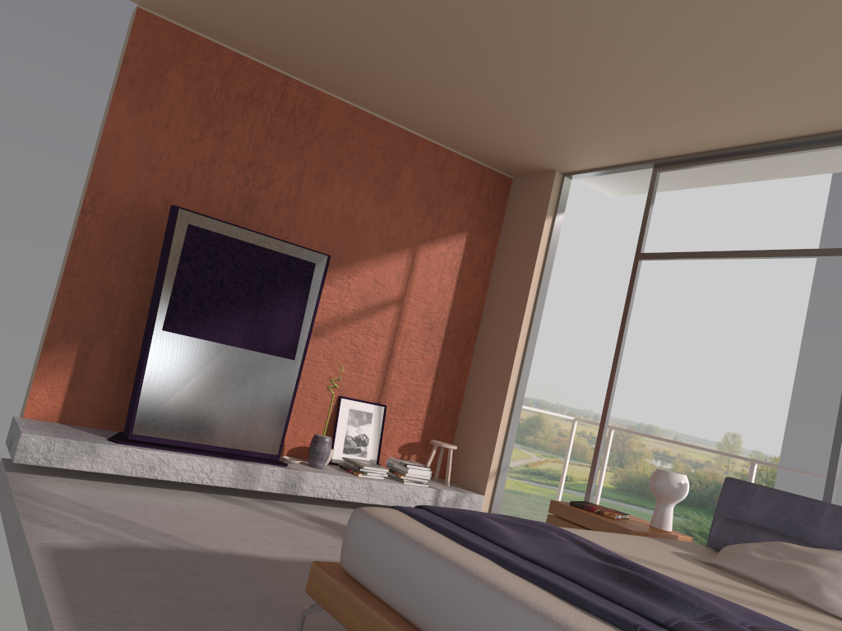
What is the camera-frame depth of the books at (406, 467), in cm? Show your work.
Opposite edges: (385, 464), (431, 472)
Actual size across the view: about 38.3 cm
Size in the image = sqrt((431 - 385)^2 + (472 - 464)^2) = 47 px
Focal length: about 730 px
Depth = focal length * actual size / size in the image = 730 * 38.3 / 47 = 594.9 cm
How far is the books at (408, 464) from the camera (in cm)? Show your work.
Opposite edges: (386, 461), (429, 467)
Actual size across the view: about 35.4 cm
Size in the image = sqrt((429 - 386)^2 + (467 - 461)^2) = 43 px
Depth = focal length * actual size / size in the image = 730 * 35.4 / 43 = 601.0 cm
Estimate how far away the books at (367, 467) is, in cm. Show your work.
Opposite edges: (341, 464), (388, 471)
Actual size across the view: about 37.2 cm
Size in the image = sqrt((388 - 341)^2 + (471 - 464)^2) = 48 px
Depth = focal length * actual size / size in the image = 730 * 37.2 / 48 = 565.8 cm
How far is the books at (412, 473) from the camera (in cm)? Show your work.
Opposite edges: (385, 467), (431, 475)
Actual size across the view: about 38.0 cm
Size in the image = sqrt((431 - 385)^2 + (475 - 467)^2) = 47 px
Depth = focal length * actual size / size in the image = 730 * 38.0 / 47 = 590.2 cm
